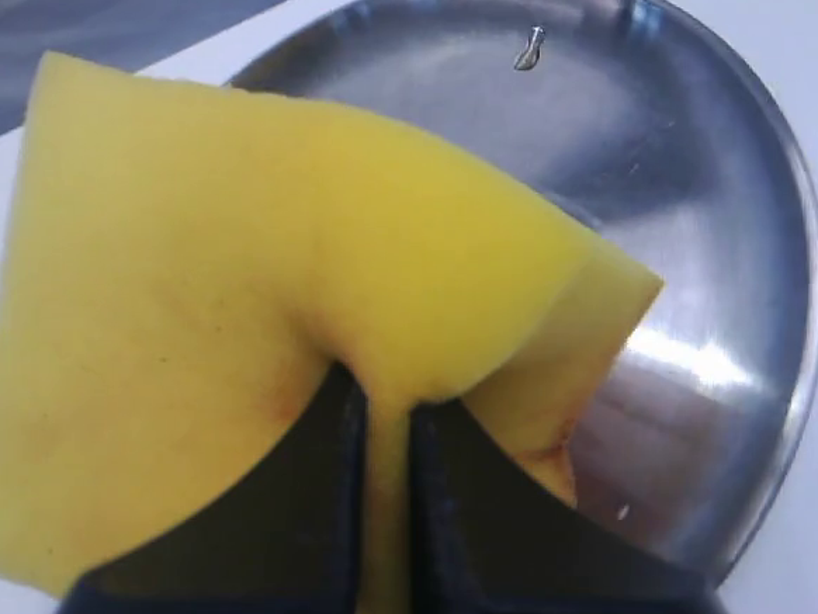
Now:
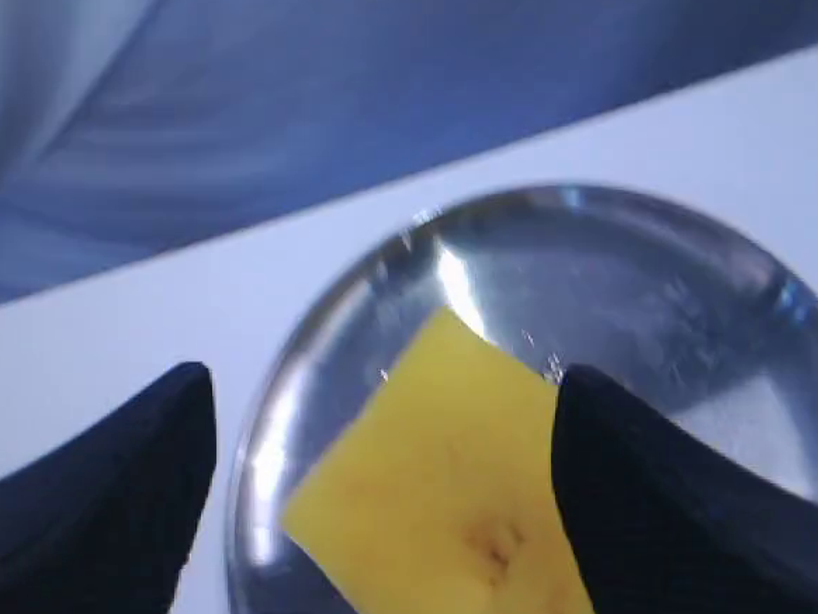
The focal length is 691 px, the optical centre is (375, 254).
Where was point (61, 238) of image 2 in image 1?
out of view
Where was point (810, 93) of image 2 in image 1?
out of view
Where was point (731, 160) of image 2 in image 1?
out of view
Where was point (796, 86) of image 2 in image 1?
out of view
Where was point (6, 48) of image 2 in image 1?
out of view
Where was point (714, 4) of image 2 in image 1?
out of view
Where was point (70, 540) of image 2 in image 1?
on the gripper
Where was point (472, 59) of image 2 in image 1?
out of view
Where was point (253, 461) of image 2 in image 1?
hidden
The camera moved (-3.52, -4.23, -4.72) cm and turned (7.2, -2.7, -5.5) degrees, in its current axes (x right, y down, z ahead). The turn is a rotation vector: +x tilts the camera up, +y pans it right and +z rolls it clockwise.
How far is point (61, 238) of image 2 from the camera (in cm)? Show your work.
Match in image 1: out of view, so can't triangulate
Depth ≈ 114.5 cm
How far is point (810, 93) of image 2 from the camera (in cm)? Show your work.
Match in image 1: out of view, so can't triangulate
Depth ≈ 32.4 cm
